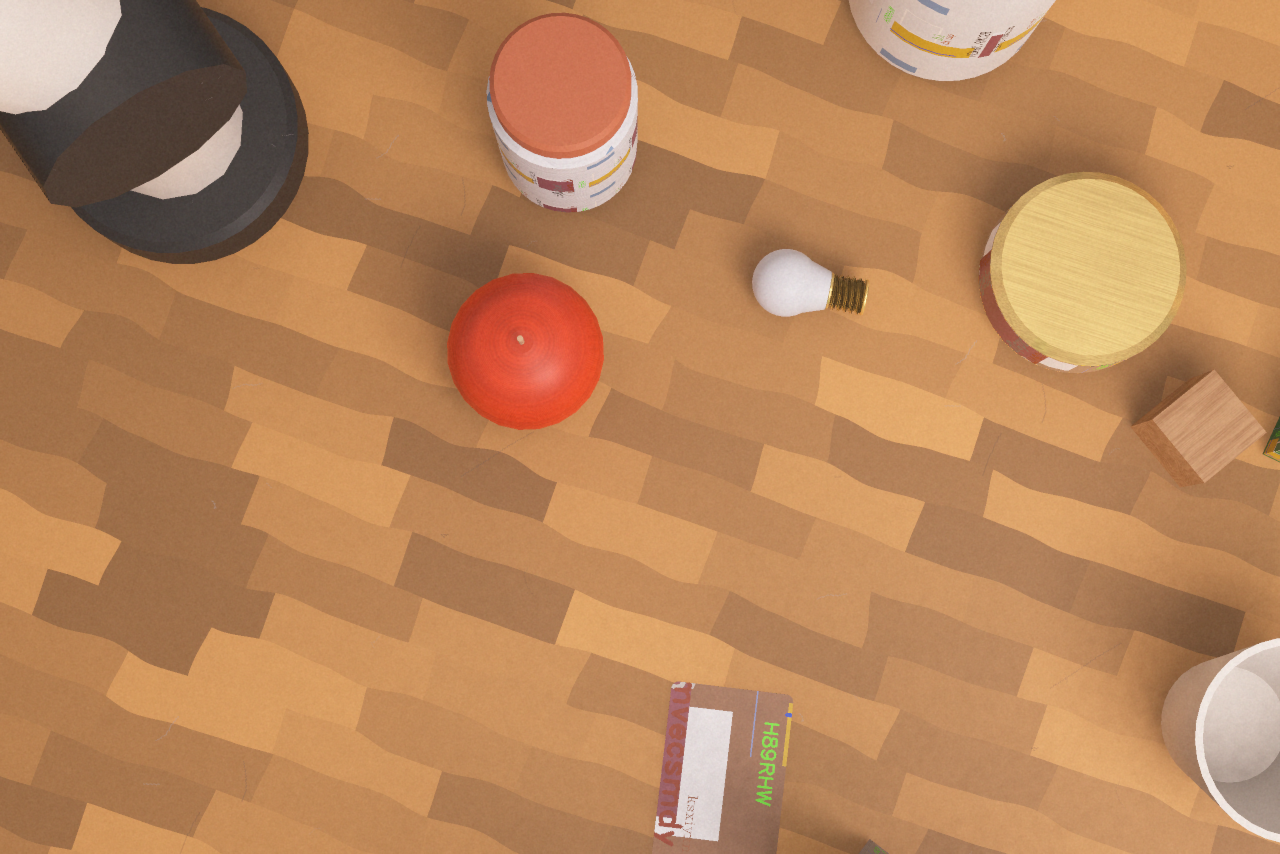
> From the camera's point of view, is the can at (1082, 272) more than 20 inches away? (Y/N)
Y
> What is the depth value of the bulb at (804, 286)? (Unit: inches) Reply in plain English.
About 30.9 inches.
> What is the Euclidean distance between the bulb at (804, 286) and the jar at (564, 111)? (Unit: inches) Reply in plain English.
Looks like 5.6 inches.
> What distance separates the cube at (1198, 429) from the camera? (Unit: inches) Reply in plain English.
That's 30.4 inches.
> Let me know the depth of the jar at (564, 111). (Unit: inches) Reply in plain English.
Somewhere near 27.8 inches.
